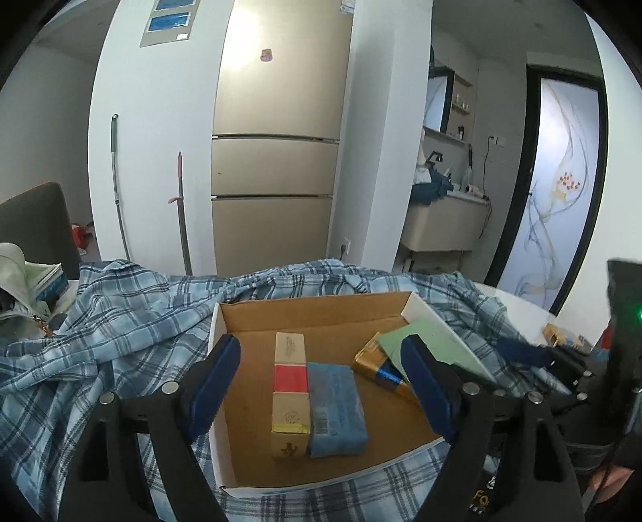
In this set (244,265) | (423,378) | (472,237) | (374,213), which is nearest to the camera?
(423,378)

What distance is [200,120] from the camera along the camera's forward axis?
1.085 m

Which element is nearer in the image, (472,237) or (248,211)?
(248,211)

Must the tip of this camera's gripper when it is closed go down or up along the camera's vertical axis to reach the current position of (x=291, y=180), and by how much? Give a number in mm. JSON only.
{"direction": "up", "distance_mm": 408}

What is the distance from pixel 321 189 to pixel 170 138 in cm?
95.6

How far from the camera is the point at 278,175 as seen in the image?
93.6 centimetres

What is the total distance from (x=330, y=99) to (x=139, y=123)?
3.638ft

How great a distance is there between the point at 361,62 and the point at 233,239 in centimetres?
131.1

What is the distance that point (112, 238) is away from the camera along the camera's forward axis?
1177mm

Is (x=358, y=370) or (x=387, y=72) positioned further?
(x=387, y=72)

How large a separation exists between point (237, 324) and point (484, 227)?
6.350 ft

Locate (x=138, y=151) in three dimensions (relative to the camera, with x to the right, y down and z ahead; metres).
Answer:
(-1.071, -0.704, 1.023)

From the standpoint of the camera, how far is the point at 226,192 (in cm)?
90.2

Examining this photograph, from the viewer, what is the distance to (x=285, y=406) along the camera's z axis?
131 mm

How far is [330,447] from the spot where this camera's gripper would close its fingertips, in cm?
8.9

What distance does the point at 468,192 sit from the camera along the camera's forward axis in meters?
1.614

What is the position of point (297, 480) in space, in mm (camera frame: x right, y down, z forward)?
(-16, 148, 127)

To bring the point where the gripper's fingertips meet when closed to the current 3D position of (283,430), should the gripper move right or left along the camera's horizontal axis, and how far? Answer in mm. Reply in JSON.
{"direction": "left", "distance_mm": 21}

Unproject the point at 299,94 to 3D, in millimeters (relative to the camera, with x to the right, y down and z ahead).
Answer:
(-86, -696, 787)

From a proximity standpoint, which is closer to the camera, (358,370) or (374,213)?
(358,370)

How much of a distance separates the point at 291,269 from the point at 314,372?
6.34 inches

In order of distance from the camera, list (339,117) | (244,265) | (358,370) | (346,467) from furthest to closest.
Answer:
(244,265), (339,117), (358,370), (346,467)

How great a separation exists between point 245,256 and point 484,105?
88.86 inches

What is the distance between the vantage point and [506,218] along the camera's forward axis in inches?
59.76

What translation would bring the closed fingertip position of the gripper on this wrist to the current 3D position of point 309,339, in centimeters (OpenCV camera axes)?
(-1.2, 4.0, 13.2)

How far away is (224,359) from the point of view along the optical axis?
0.308ft

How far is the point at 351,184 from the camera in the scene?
1.415 m
